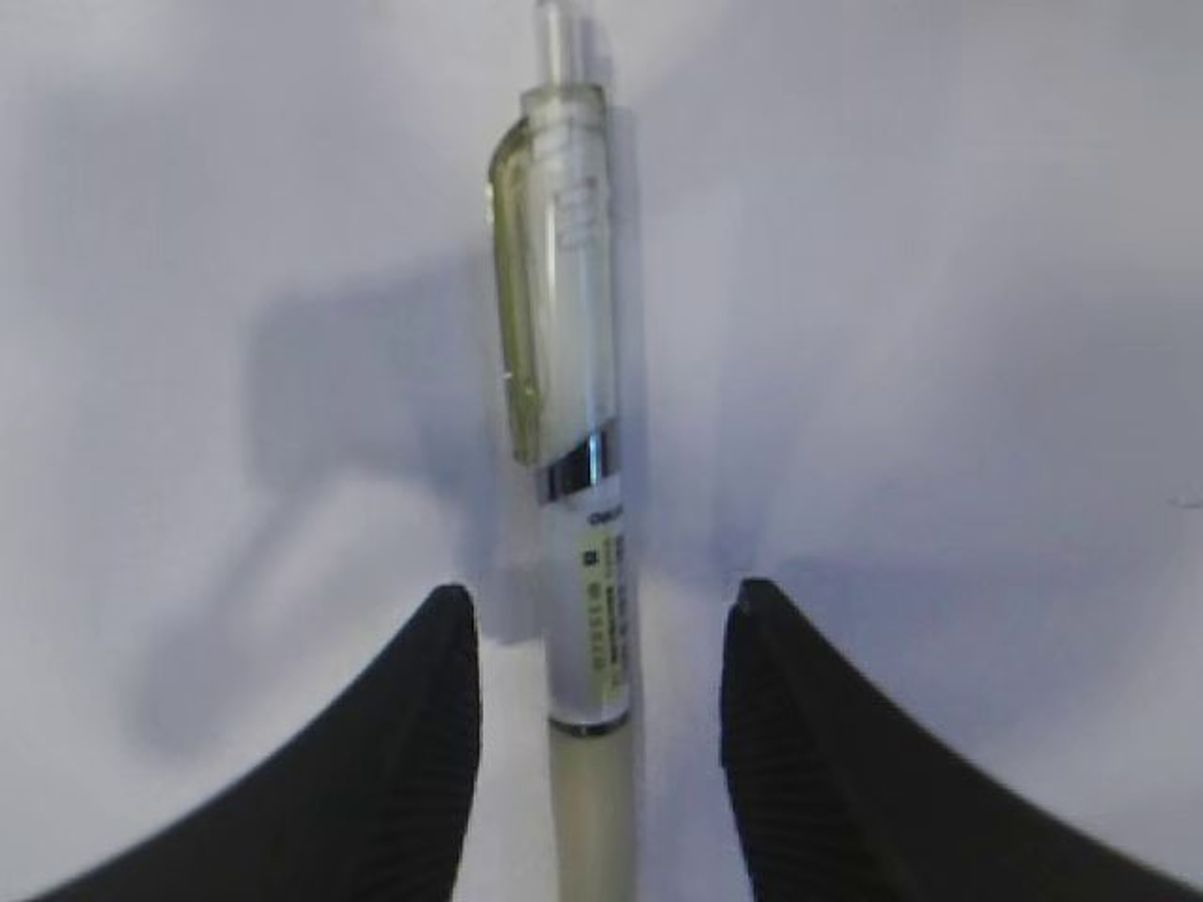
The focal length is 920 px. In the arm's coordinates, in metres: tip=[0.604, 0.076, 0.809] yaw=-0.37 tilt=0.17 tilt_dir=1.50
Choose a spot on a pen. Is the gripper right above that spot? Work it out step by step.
Pen: pixel (549, 170)
Going straight down, the gripper lands at: (596, 598)
Offset right in the picture: about -0.006 m
Offset up in the picture: about 0.055 m
Picture right, in the arm's axes = (cos(yaw), sin(yaw)) = (cos(-0.37), sin(-0.37)) = (0.932, -0.362)
Picture up, in the arm's axes = (-sin(yaw), cos(yaw)) = (0.362, 0.932)
Move = offset right * picture right + offset up * picture up = -0.006 * (0.932, -0.362) + 0.055 * (0.362, 0.932) = (0.014, 0.053) m
Target = tip + move = (0.604, 0.076) + (0.014, 0.053) = (0.618, 0.129) m
Distance to move = sqrt(0.014^2 + 0.053^2) = 0.055 m
Lined up (within 0.02 m)? 0.055 >= 0.02, so no
